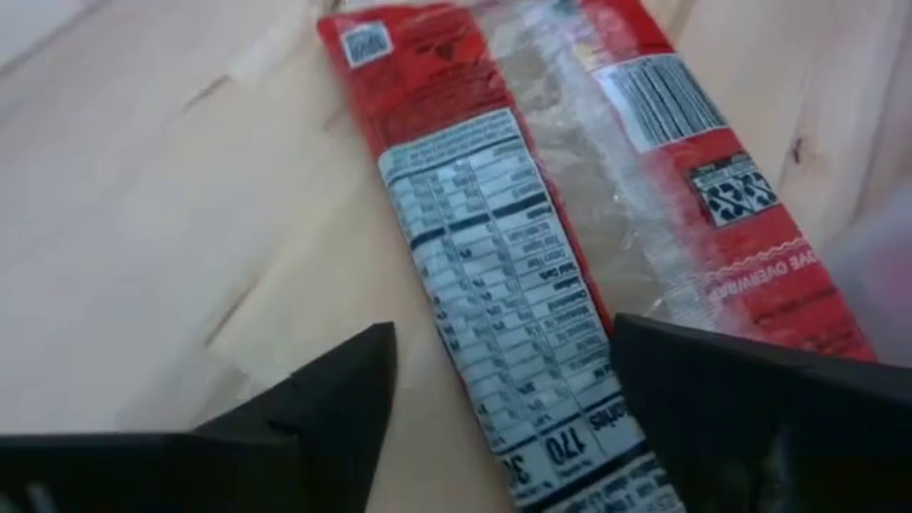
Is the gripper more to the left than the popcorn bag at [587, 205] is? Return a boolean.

true

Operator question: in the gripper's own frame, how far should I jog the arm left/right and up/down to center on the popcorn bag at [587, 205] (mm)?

right by 20 millimetres, up by 30 millimetres

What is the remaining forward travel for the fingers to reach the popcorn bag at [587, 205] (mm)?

10 millimetres

